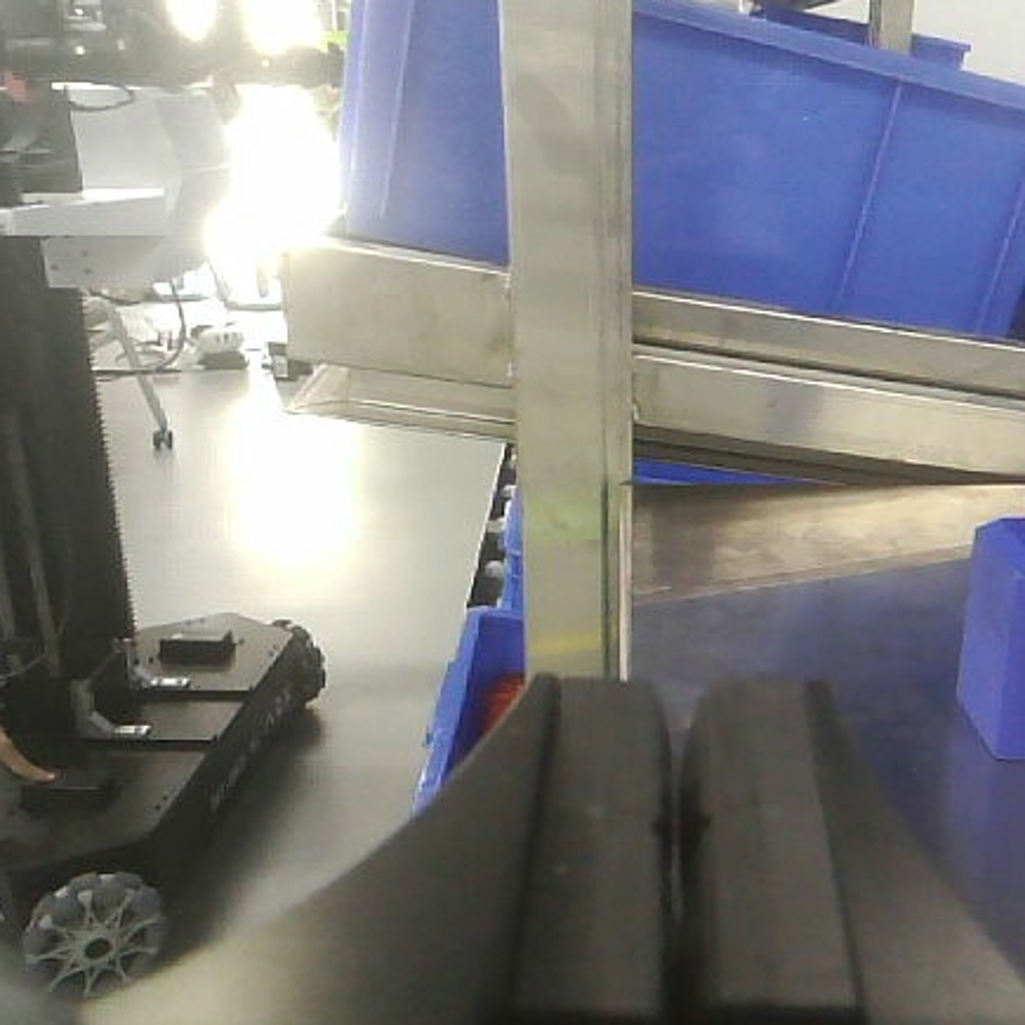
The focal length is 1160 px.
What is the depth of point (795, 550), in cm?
56.9
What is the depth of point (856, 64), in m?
0.696
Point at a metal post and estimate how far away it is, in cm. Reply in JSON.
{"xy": [564, 20], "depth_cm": 56.0}
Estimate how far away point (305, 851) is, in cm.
157.0
